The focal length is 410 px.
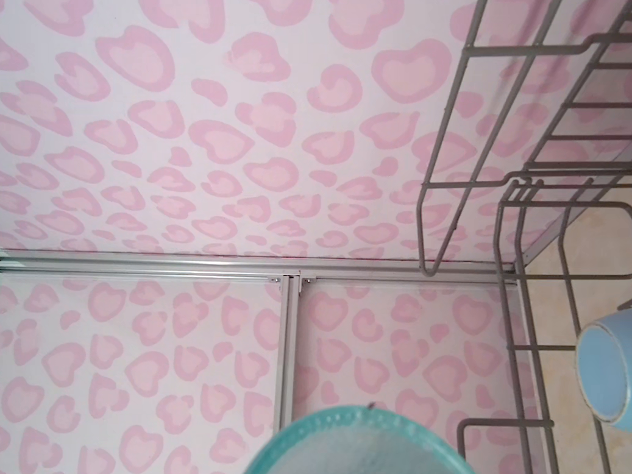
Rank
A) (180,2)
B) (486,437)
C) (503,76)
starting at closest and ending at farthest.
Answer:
(180,2), (503,76), (486,437)

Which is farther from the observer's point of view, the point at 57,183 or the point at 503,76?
the point at 57,183

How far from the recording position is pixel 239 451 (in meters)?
0.65

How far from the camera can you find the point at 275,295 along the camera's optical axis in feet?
2.48

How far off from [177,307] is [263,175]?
1.092ft

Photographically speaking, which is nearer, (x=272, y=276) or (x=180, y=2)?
(x=180, y=2)

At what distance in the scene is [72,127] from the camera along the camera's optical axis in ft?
1.66

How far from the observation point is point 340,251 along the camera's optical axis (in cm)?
72.7

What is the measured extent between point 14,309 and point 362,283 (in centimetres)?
64.5

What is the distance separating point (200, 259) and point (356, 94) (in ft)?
1.47

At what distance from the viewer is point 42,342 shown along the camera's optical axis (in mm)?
730

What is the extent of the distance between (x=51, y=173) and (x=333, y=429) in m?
0.63

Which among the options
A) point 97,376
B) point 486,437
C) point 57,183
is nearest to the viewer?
point 57,183

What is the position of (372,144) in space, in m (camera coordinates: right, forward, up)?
(0.066, 0.491, 0.100)

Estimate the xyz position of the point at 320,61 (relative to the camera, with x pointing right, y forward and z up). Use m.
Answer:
(0.004, 0.403, 0.153)

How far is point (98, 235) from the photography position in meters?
0.72

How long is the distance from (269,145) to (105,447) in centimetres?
53.8

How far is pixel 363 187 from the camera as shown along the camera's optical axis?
0.56 meters

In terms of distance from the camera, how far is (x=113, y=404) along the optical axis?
0.68 meters

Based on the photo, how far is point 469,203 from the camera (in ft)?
1.91

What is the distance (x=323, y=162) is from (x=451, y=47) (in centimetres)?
19.9

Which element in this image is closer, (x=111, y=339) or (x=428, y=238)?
(x=428, y=238)

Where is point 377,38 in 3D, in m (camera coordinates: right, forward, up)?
(0.055, 0.377, 0.162)
